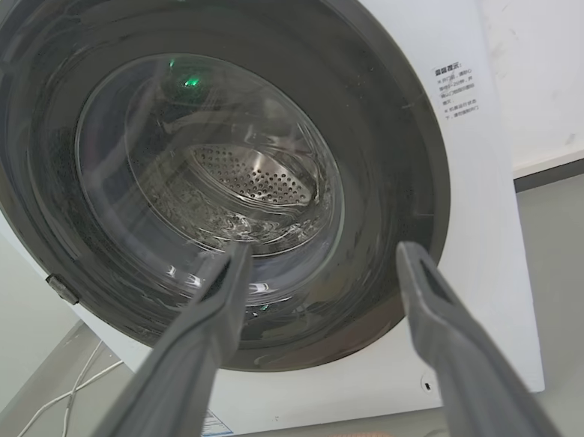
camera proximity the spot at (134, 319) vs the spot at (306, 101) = The spot at (306, 101).
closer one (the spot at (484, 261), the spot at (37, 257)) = The spot at (484, 261).
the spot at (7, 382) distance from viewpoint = 45.6 inches.
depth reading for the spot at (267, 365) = 19.2 inches.
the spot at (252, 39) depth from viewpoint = 11.7 inches.
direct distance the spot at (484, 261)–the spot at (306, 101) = 10.6 inches.
